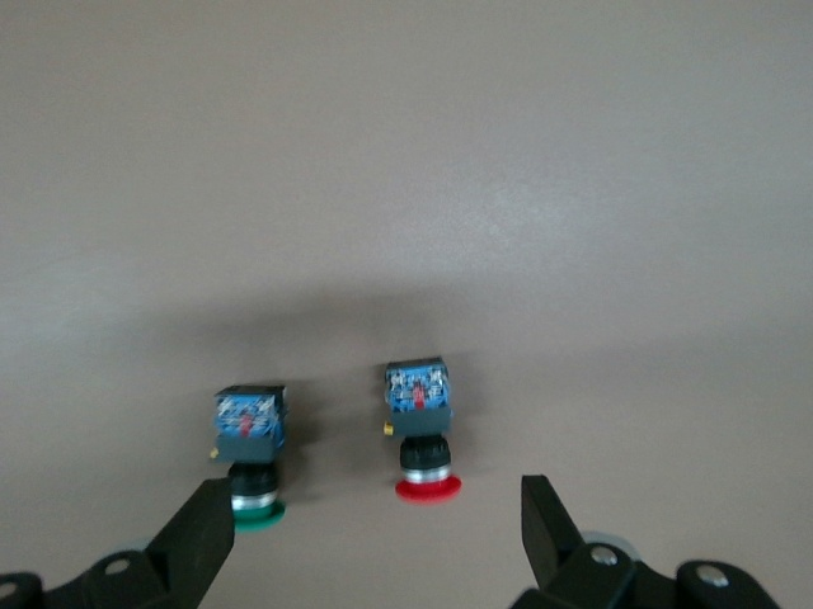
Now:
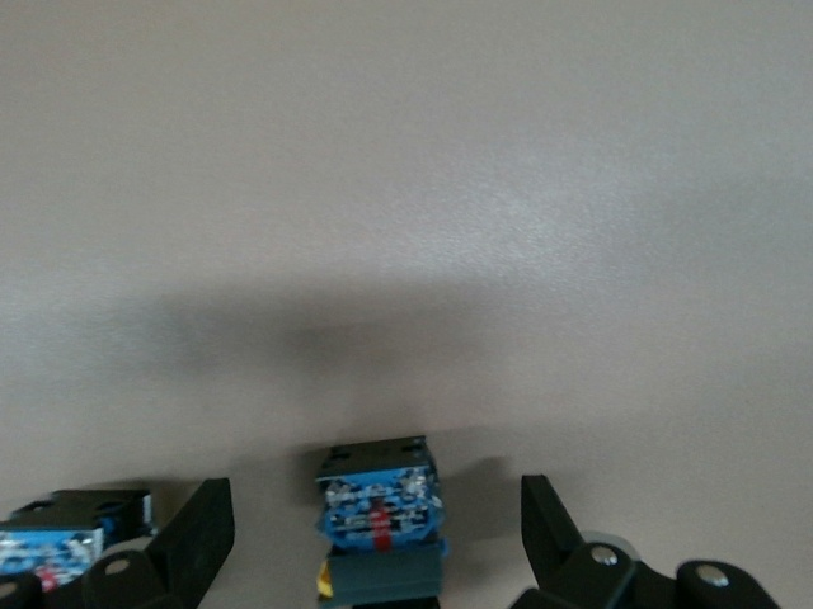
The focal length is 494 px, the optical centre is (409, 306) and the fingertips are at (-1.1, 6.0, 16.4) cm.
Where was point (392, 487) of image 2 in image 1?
[425, 377]
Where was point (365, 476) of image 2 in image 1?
[411, 370]
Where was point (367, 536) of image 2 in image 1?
[412, 401]
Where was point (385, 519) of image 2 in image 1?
[421, 393]
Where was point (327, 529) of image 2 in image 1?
[391, 398]
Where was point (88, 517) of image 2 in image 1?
[262, 392]
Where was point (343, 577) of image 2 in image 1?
[398, 424]
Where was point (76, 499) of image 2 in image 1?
[249, 387]
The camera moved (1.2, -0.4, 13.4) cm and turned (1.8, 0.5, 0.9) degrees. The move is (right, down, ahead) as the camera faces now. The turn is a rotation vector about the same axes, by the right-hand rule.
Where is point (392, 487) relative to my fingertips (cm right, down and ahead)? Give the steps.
Same point in image 1: (425, 377)
Lens distortion: small
With the camera's turn undone = (425, 377) rotated by (-1.8, -0.5, -0.9) degrees = (422, 393)
Shift in y = 393 - 487 = -94 px
Pixels from centre = 393 - 306 = 87 px
Depth = (focal length * move down - pixels from centre * move ahead) / shift = (494 * (-0.4) - 87 * 13.4) / (-94) = (-197.6 - 1165.8) / (-94) = -1363.4 / (-94) = 14.5 cm
Right of the camera = (x - centre x) * depth / focal length = (392 - 409) * 14.5 / 494 = -0.5 cm
Down from the camera = (y - centre y) * depth / focal length = (487 - 306) * 14.5 / 494 = 5.3 cm
From the fingertips = (right, down, depth) - fingertips = (-0.5, 5.3, 14.5) - (-1.1, 6.0, 16.4) = (0.6, -0.7, -1.9) cm
Between the fingers? yes
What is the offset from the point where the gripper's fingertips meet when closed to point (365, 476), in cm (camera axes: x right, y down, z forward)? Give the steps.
Same point in image 1: (411, 370)
Lens distortion: small
With the camera's turn undone = (411, 370) rotated by (-1.8, -0.5, -0.9) degrees = (408, 386)
Shift in y = 386 - 476 = -90 px
Pixels from centre = 386 - 306 = 80 px
Depth = (focal length * move down - pixels from centre * move ahead) / shift = (494 * (-0.4) - 80 * 13.4) / (-90) = (-197.6 - 1072) / (-90) = -1269.6 / (-90) = 14.1 cm
Right of the camera = (x - centre x) * depth / focal length = (365 - 409) * 14.1 / 494 = -1.3 cm
Down from the camera = (y - centre y) * depth / focal length = (476 - 306) * 14.1 / 494 = 4.9 cm
From the fingertips = (right, down, depth) - fingertips = (-1.3, 4.9, 14.1) - (-1.1, 6.0, 16.4) = (-0.2, -1.1, -2.3) cm
Between the fingers? maybe
